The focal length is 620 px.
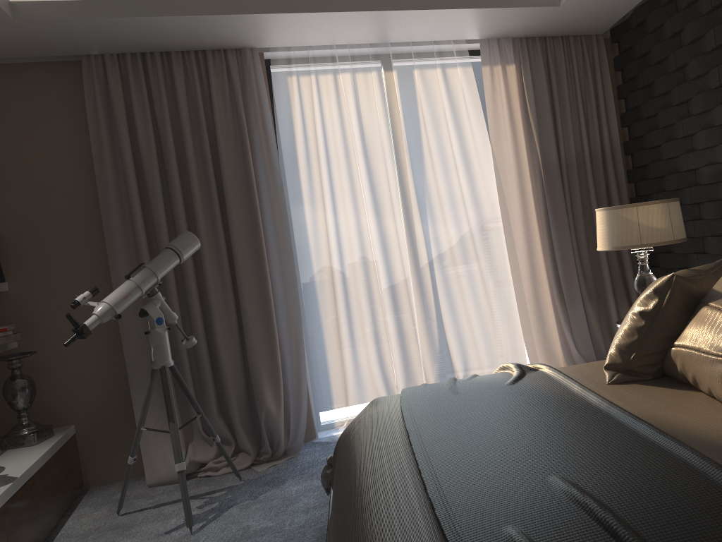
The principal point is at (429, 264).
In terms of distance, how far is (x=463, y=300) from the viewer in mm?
4256

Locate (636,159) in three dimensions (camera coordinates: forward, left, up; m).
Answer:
(4.26, -1.42, 0.73)

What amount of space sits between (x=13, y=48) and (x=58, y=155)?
0.60m

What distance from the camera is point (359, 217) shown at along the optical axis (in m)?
4.01

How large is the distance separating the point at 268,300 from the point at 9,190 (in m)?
1.58

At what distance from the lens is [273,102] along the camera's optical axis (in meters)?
3.89

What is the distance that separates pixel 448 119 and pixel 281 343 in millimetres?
1869

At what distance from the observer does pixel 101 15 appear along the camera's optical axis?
122 inches

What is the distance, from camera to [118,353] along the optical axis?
3708mm

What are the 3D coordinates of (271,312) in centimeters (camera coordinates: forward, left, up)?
(374, 95, -29)

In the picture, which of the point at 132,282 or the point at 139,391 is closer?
the point at 132,282

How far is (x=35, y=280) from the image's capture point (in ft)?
11.8

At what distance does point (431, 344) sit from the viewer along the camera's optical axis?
4.21 meters

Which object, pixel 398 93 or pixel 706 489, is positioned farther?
pixel 398 93

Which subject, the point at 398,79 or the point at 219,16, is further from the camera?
the point at 398,79

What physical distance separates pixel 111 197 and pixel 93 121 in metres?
0.45

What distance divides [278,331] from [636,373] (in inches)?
93.9

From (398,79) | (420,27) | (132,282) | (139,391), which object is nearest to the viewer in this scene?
(132,282)

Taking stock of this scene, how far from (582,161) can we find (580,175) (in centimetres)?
10

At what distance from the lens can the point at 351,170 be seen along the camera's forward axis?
4.00 metres

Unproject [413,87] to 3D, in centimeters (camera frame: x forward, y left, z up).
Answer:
(413, 10, 118)

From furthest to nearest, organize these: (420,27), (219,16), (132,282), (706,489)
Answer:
(420,27)
(219,16)
(132,282)
(706,489)

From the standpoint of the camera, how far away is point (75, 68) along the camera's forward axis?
3635mm
